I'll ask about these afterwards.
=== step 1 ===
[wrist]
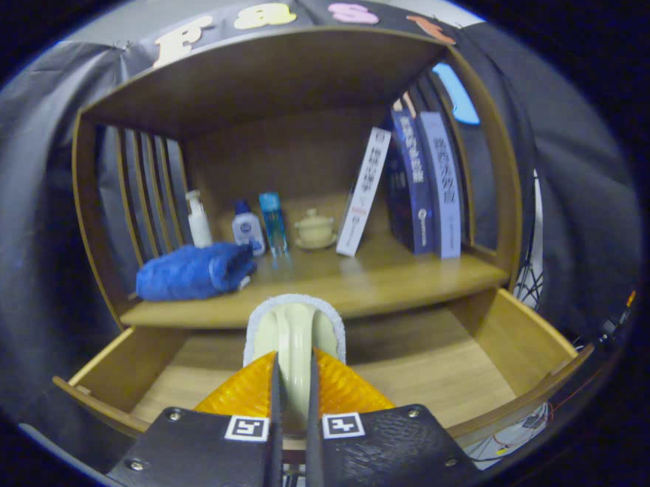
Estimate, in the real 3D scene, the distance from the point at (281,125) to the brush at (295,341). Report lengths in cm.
roughly 56.1 centimetres

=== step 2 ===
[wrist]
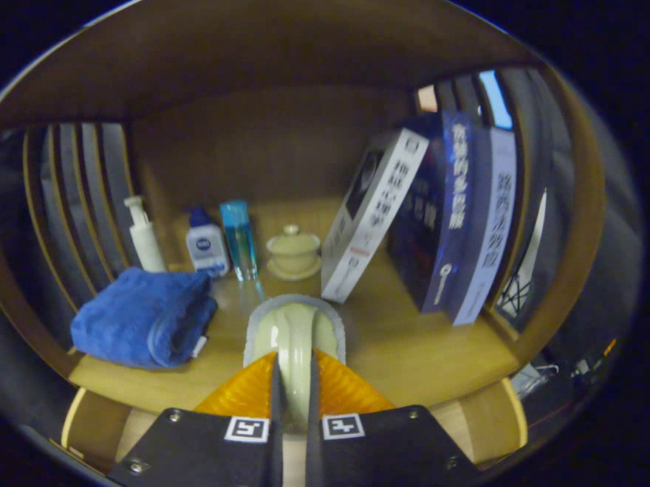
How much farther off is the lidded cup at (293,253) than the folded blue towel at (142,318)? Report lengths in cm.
roughly 15.5 centimetres

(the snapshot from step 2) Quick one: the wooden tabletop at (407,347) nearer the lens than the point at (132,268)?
yes

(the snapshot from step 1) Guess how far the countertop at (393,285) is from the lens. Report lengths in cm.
roughly 28.0 centimetres

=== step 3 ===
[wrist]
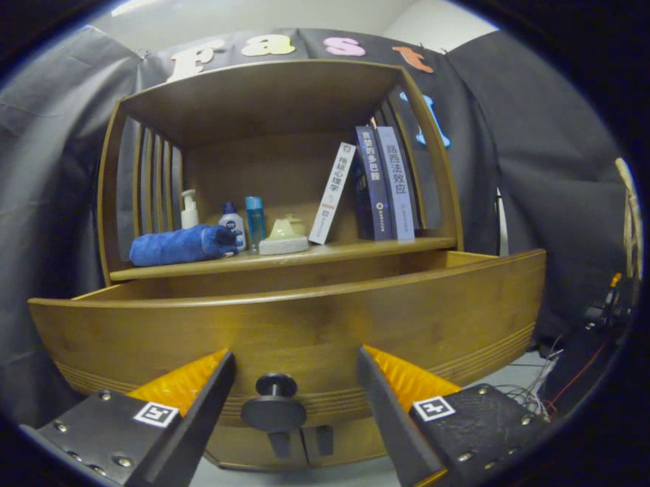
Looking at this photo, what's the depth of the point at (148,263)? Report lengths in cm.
roughly 31.7 centimetres

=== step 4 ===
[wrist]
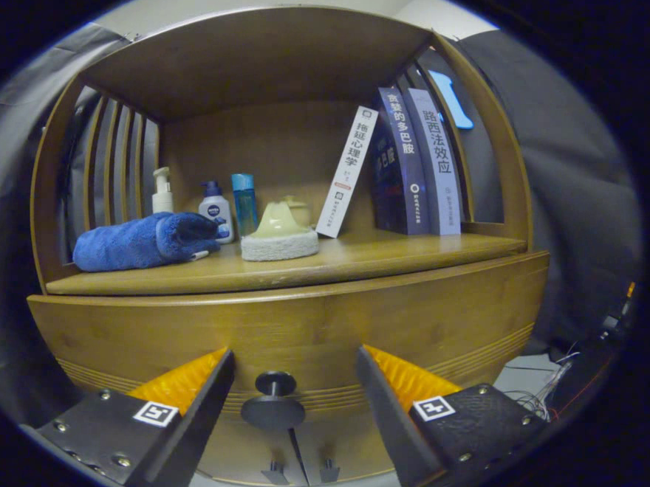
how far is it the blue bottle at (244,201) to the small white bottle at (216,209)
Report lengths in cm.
roughly 6.2 centimetres

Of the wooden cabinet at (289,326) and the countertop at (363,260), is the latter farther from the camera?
yes

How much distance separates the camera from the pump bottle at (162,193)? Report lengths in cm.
roughly 37.5 centimetres

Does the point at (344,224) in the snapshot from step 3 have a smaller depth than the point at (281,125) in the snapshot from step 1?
no

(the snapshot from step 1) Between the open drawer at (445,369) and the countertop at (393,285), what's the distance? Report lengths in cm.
roughly 14.8 centimetres

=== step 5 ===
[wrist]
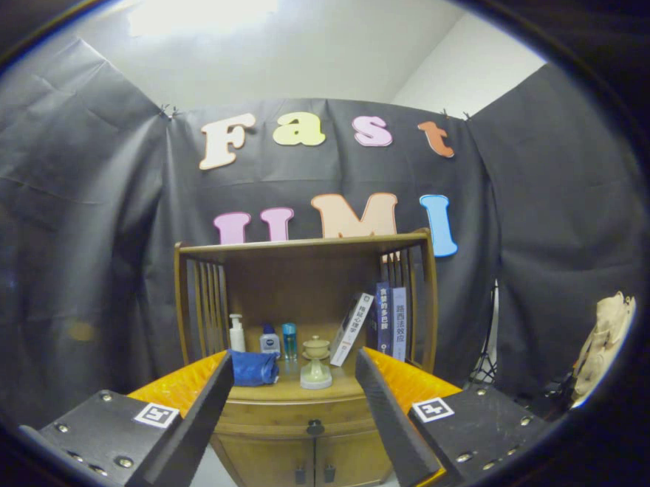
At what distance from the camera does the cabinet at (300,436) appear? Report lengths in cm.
roughly 36.9 centimetres

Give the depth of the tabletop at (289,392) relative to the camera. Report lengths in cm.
roughly 44.6 centimetres

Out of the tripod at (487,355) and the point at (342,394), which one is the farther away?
the tripod at (487,355)

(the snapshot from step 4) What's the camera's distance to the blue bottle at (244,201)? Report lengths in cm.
roughly 41.5 centimetres

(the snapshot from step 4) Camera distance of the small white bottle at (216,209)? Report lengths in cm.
roughly 42.1 centimetres

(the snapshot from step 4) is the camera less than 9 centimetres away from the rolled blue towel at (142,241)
no

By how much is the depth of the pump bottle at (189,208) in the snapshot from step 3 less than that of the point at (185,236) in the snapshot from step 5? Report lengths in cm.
32.6 centimetres

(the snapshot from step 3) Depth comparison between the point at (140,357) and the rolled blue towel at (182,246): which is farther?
the rolled blue towel at (182,246)

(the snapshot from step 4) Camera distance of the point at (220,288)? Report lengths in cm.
roughly 15.3 centimetres

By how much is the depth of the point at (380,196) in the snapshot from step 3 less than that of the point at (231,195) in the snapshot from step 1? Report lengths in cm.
9.5 centimetres

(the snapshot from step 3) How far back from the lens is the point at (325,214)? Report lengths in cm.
roughly 48.9 centimetres

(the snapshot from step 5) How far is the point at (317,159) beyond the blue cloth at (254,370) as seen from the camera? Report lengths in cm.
roughly 56.8 centimetres

